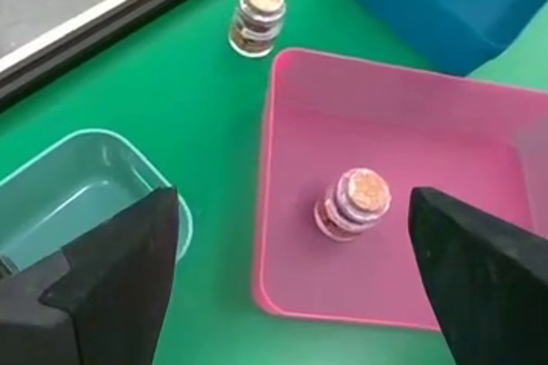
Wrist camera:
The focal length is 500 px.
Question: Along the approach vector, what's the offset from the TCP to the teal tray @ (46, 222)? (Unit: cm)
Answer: Roughly 19.9 cm

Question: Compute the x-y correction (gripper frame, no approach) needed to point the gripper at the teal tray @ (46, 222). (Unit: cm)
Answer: Left 15.0 cm and down 12.6 cm

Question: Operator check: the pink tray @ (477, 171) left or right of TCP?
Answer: Right

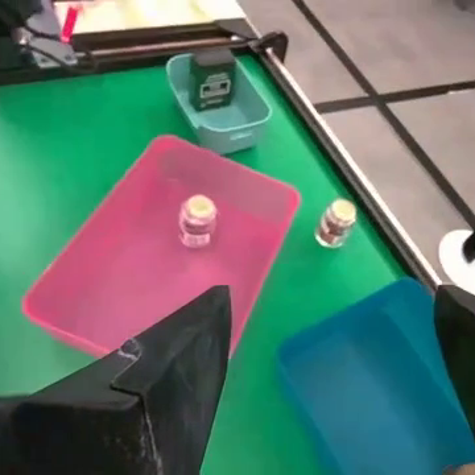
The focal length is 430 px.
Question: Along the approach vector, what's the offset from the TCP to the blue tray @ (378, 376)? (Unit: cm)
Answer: Roughly 29.8 cm

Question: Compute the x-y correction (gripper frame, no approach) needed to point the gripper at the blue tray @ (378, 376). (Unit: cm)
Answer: Right 7.3 cm and down 26.1 cm

